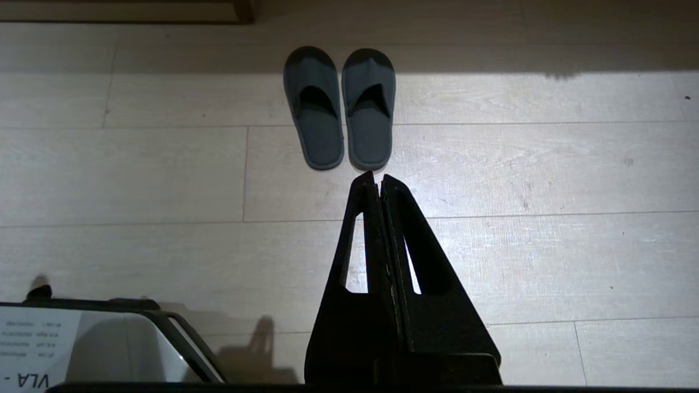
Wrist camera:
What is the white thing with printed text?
A sheet or label, seen upside down
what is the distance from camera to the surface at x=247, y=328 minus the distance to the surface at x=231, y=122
-10.4 cm
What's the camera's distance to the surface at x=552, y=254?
66.1 cm
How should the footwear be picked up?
Grip one at a time by the edge of its upper and lift gently.
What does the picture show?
A black gripper points across a pale plank floor toward a pair of dark slippers, with a printed sheet at the lower left.
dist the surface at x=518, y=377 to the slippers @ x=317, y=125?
58.2 cm
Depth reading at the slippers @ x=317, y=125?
69.6 cm
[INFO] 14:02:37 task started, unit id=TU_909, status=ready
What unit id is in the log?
TU_909
